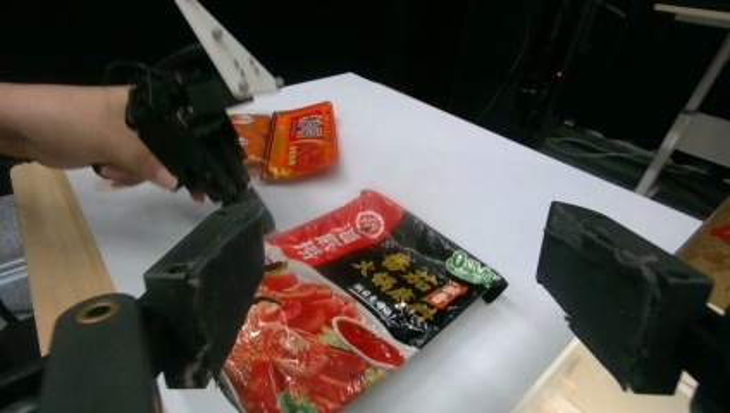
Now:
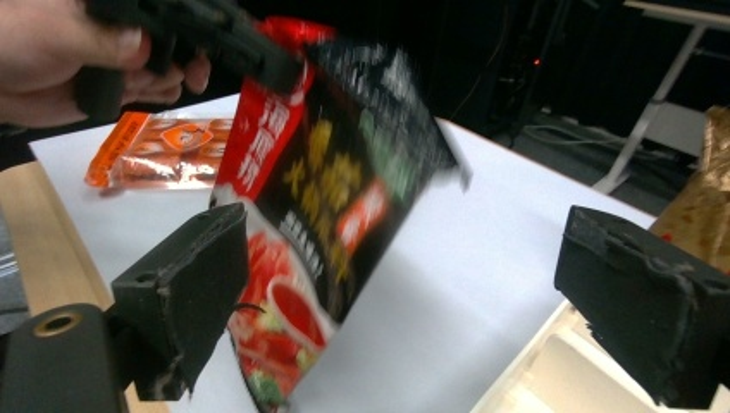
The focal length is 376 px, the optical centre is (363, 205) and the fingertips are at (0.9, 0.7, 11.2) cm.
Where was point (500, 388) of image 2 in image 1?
[536, 396]
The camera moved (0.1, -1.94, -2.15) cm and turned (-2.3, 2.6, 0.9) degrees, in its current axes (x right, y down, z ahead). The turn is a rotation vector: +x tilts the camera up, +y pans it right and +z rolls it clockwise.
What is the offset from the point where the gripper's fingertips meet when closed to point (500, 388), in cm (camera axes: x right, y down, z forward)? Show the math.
Same point in image 1: (536, 396)
Lens distortion: small
With the camera's turn undone = (536, 396) rotated by (2.3, -2.6, -0.9) degrees = (515, 371)
Parallax in y = 371 - 388 = -17 px
Pixels from centre = 371 - 205 = 166 px
Depth = (focal length * move down - pixels from centre * move ahead) / parallax = (376 * (-1.94) - 166 * (-2.15)) / (-17) = (-729.44 - (-356.9)) / (-17) = -372.54 / (-17) = 21.9 cm
Right of the camera = (x - centre x) * depth / focal length = (500 - 363) * 21.9 / 376 = 8.0 cm
Down from the camera = (y - centre y) * depth / focal length = (388 - 205) * 21.9 / 376 = 10.7 cm
From the fingertips = (right, down, depth) - fingertips = (8.0, 10.7, 21.9) - (0.9, 0.7, 11.2) = (7.1, 10.0, 10.7) cm
Between the fingers? no
